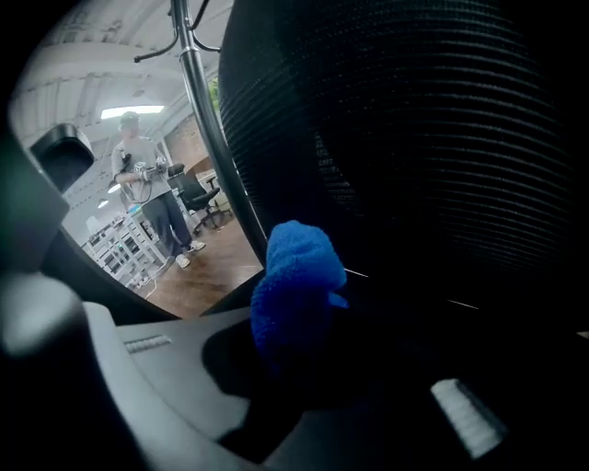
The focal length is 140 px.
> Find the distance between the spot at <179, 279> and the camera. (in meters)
Estimated at 1.048 meters.
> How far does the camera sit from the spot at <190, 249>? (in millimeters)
1407 millimeters.
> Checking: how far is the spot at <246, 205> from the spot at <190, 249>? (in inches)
I get 62.1 inches.
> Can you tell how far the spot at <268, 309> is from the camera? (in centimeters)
Around 6.5 centimeters.
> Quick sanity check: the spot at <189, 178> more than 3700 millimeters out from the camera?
no
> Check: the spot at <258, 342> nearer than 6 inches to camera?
yes
